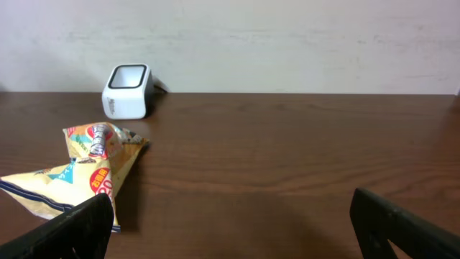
- Tell the distance of the fingers tips to the yellowish wrapper near (50, 190). Reply in plain English.
- Straight-line range from the fingertips to the yellowish wrapper near (50, 190): 21.9 cm.
